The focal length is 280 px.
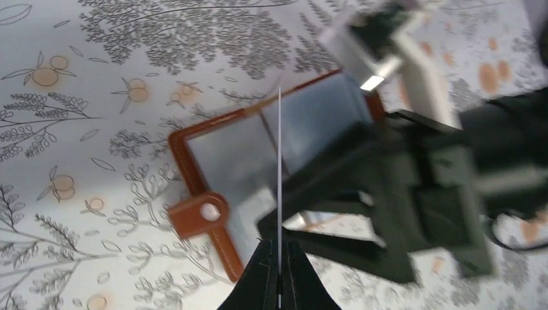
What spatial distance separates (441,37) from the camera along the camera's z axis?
0.316 m

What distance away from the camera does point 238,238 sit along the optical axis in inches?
7.27

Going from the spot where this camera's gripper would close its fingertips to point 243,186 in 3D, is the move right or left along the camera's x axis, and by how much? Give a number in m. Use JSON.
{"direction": "left", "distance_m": 0.023}

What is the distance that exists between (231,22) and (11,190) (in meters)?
0.168

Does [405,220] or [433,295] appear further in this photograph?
[433,295]

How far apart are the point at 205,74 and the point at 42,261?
143mm

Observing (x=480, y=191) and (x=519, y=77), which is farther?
(x=519, y=77)

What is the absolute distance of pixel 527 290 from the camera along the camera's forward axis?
336 millimetres

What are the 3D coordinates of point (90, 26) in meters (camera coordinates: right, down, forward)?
(-0.112, -0.077, 0.167)

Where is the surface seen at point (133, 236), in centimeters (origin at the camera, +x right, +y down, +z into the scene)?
(-8.5, 4.9, 16.6)

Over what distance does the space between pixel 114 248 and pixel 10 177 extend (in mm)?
64

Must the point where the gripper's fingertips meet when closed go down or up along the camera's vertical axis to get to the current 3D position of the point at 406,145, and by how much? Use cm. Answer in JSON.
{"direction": "up", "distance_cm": 3.8}

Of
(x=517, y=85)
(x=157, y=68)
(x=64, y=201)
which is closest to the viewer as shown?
(x=64, y=201)

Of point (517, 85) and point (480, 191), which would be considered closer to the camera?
point (480, 191)

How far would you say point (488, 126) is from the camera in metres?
0.126

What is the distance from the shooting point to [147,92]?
17.7cm

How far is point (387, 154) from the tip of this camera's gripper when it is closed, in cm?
6.0

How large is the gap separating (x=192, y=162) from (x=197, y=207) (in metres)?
0.029

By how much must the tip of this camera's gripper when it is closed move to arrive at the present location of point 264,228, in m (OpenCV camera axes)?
(-0.008, 0.007, 0.060)

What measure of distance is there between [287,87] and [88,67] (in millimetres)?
134

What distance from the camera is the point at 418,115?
0.138 m

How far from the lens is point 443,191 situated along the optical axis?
0.363 ft

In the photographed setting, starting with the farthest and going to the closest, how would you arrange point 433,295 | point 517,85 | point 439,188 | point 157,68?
point 517,85 > point 433,295 > point 157,68 > point 439,188

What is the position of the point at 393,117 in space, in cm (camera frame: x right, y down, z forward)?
(6.7, -2.1, 15.7)

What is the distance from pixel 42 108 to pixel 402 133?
0.189m

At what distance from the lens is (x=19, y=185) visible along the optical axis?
0.478 feet

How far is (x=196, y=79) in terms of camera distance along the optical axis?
0.192 m
